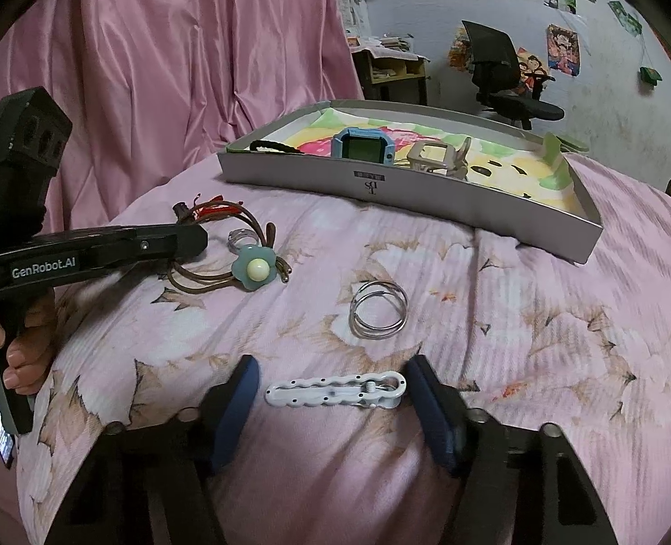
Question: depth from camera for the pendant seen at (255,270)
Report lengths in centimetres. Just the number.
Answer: 13.3

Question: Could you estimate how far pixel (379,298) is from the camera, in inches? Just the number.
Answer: 5.5

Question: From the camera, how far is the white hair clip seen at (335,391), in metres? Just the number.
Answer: 0.098

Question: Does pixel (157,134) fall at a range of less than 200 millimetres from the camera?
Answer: Nope.

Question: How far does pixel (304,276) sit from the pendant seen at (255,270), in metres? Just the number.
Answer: 0.027

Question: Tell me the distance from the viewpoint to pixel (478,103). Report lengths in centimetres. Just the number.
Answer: 146.5

